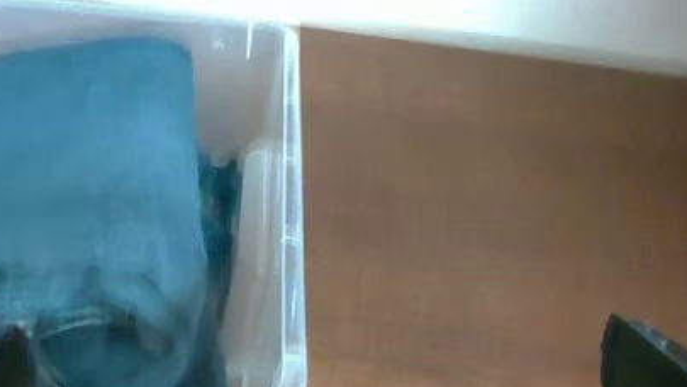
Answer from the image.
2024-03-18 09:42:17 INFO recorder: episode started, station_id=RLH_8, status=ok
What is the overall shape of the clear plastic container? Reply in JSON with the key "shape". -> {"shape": "rectangular"}
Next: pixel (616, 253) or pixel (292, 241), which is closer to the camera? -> Looking at pixel (616, 253) and pixel (292, 241), the camera sits closer to pixel (292, 241).
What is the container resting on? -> a brown, wood-like surface
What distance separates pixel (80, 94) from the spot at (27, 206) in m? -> A straight line from pixel (80, 94) to the spot at (27, 206) would be 0.085 meters long.
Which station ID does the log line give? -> RLH_8
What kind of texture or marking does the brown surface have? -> faint wood-like grain
